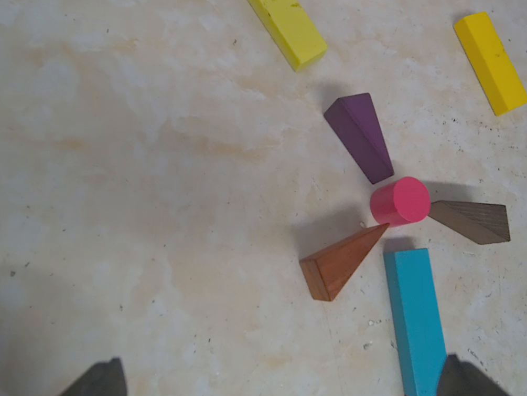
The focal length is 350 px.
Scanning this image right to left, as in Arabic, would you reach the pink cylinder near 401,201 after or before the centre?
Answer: before
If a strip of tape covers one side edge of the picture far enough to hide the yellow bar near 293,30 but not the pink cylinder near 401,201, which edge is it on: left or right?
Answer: left
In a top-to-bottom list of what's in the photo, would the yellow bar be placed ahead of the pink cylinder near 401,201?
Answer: yes
